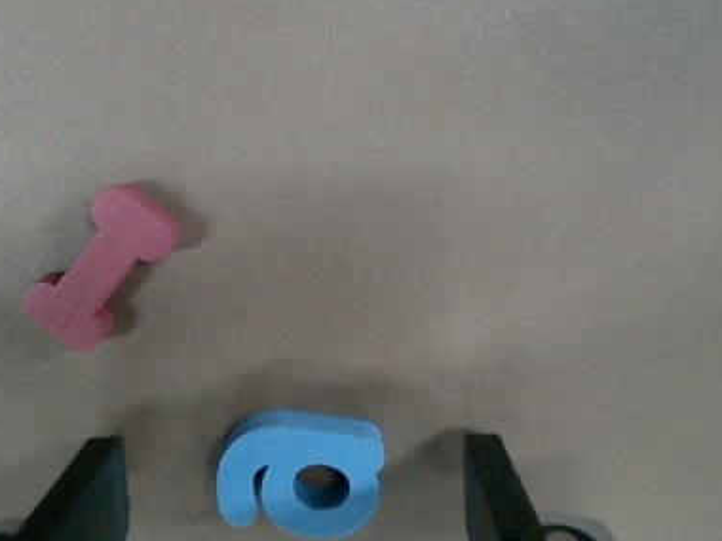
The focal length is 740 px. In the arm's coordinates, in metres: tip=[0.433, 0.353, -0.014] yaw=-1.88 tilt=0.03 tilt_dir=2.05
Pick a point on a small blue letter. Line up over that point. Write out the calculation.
Small blue letter: pixel (301, 471)
Going straight down, the gripper lands at: (293, 462)
Gap right in the picture ≈ 0.002 m
Gap up in the picture ≈ 0.003 m
Picture right, in the arm's axes = (cos(yaw), sin(yaw)) = (cos(-1.88), sin(-1.88)) = (-0.304, -0.953)
Picture up, in the arm's axes = (-sin(yaw), cos(yaw)) = (0.953, -0.304)
Move = gap right × picture right + gap up × picture up = 0.002 × (-0.304, -0.953) + 0.003 × (0.953, -0.304) = (0.002, -0.003) m
Goal = tip + move = (0.433, 0.353) + (0.002, -0.003) = (0.435, 0.350) m
Distance to move = √(0.002² + (-0.003)²) = 0.004 m
Lined up before moving (within 0.02 m)? 0.004 < 0.02, so yes
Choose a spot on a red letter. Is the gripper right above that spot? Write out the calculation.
Red letter: pixel (105, 270)
Going straight down, the gripper lands at: (293, 462)
Gap right in the picture ≈ -0.034 m
Gap up in the picture ≈ 0.048 m
Picture right, in the arm's axes = (cos(yaw), sin(yaw)) = (cos(-1.88), sin(-1.88)) = (-0.304, -0.953)
Picture up, in the arm's axes = (-sin(yaw), cos(yaw)) = (0.953, -0.304)
Move = gap right × picture right + gap up × picture up = -0.034 × (-0.304, -0.953) + 0.048 × (0.953, -0.304) = (0.056, 0.018) m
Goal = tip + move = (0.433, 0.353) + (0.056, 0.018) = (0.489, 0.371) m
Distance to move = √(0.056² + 0.018²) = 0.059 m
Lined up (within 0.02 m)? 0.059 ≥ 0.02, so no
